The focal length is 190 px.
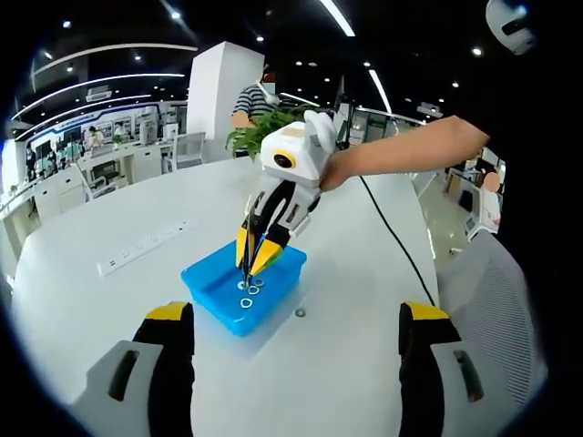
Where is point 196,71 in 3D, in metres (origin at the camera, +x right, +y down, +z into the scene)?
(-1.800, -2.688, 2.379)

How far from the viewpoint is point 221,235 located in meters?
0.42

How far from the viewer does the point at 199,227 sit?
0.44 metres

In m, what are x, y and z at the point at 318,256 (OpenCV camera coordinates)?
(0.048, 0.077, 0.394)

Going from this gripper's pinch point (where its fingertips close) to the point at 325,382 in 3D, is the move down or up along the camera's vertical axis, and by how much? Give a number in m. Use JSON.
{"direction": "down", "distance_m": 0.136}

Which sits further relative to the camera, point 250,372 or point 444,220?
point 444,220

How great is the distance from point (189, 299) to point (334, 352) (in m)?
0.23

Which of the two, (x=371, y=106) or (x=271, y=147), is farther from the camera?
(x=371, y=106)

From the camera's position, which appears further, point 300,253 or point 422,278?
point 422,278

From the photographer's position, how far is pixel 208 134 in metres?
2.72

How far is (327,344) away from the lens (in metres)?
0.22

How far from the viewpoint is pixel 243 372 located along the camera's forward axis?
0.549 feet

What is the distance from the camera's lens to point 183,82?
3643mm

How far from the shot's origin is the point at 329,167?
260 millimetres

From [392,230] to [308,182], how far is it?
1.365ft

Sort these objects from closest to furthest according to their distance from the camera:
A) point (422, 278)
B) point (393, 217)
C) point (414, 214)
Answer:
point (422, 278) → point (393, 217) → point (414, 214)

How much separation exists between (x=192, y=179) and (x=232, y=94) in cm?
269.3

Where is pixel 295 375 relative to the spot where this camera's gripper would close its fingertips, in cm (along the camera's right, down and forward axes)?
(-0.3, 12.7, 5.7)

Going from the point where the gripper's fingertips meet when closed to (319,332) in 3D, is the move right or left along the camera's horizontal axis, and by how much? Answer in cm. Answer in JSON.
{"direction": "right", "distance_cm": 3.0}

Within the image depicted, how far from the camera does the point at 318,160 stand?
206mm

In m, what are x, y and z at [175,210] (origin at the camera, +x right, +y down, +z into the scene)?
(-0.359, -0.025, 0.497)

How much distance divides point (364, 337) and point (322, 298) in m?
0.10

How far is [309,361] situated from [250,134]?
687mm

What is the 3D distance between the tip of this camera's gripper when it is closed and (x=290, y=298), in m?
0.19

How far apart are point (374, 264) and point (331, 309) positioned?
0.16 meters

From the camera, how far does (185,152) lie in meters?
2.18

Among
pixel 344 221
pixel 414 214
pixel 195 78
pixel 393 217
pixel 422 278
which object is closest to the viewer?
pixel 422 278
